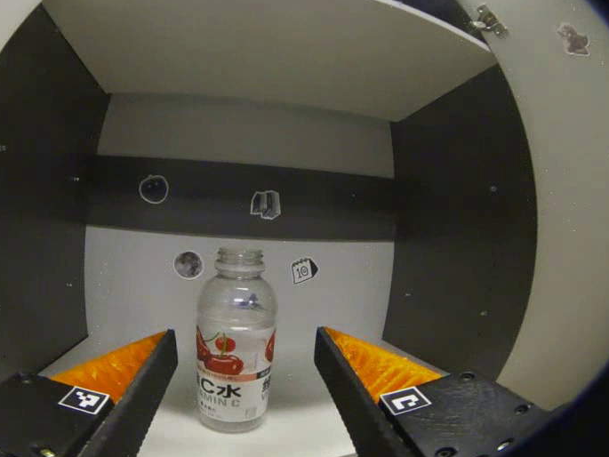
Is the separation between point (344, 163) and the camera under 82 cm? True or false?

true

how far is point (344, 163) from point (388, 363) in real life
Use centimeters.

approx 35.7 cm

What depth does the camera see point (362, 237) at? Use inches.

The camera is 16.9 in from point (362, 237).

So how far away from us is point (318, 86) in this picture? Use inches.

The camera is 13.2 in from point (318, 86).

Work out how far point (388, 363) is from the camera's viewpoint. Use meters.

0.114 m.

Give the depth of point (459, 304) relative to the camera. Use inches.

Maybe 11.5 in.

